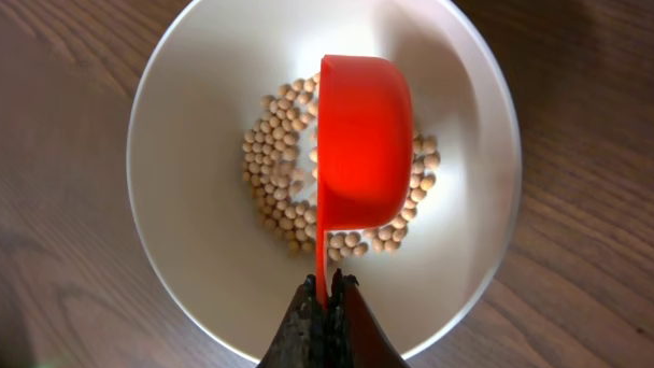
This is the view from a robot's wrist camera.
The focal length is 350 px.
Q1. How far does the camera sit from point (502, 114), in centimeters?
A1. Close to 11.2 cm.

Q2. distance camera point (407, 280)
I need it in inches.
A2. It's roughly 6.4 in from the lens.

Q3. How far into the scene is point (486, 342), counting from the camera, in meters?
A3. I'd say 0.216 m.

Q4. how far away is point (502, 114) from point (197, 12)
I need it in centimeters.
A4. About 13.0 cm, straight-line.

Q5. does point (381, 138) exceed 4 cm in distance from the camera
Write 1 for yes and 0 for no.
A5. 1

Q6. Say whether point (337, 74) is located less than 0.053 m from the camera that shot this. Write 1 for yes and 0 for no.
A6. 0

